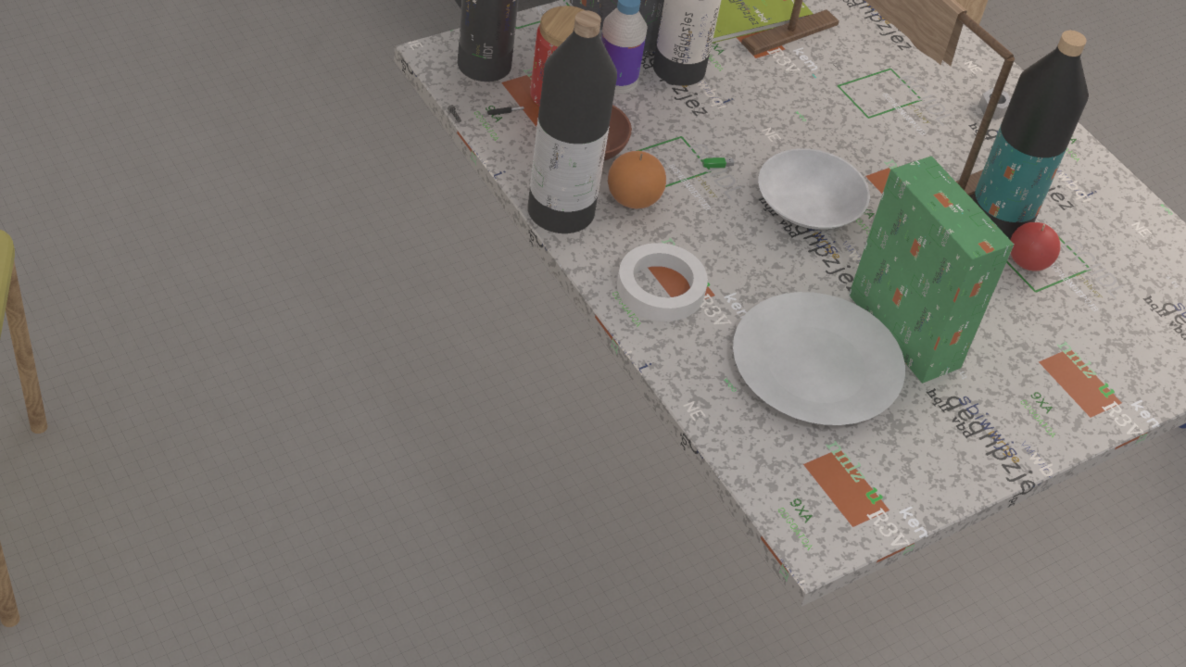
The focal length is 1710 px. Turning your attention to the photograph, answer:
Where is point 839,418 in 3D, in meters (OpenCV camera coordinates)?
(0.290, 0.100, 2.010)

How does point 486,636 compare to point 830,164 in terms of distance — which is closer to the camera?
point 830,164

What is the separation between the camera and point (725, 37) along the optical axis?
2.48m

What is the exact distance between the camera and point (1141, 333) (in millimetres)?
2183

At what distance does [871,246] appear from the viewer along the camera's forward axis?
2088 mm

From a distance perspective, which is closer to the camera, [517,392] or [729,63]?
[729,63]

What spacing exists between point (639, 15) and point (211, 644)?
3.897 ft

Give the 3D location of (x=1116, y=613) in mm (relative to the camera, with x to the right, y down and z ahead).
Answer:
(893, 478, 2908)

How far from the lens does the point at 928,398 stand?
2067 mm

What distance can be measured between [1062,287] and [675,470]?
0.96m

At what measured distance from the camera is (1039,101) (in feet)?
6.87

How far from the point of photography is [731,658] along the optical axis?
9.064 feet

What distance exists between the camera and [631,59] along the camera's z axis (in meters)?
2.33

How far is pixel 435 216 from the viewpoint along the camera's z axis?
3.35 m

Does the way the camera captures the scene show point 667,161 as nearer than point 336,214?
Yes

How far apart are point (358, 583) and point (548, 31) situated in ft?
3.34

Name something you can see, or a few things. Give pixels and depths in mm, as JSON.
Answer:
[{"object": "bowl", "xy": [813, 188], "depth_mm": 2286}, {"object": "plug", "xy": [717, 162], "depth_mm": 2289}]

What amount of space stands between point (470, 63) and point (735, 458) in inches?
28.18
